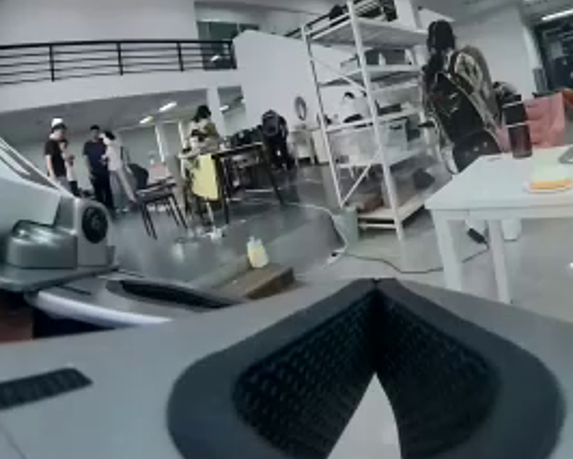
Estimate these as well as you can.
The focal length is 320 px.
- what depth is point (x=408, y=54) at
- 350 cm
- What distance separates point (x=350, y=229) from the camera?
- 286 cm
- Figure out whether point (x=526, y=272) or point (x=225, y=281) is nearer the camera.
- point (x=526, y=272)
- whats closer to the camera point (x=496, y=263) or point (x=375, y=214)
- point (x=496, y=263)
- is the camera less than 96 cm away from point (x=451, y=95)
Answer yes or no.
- no
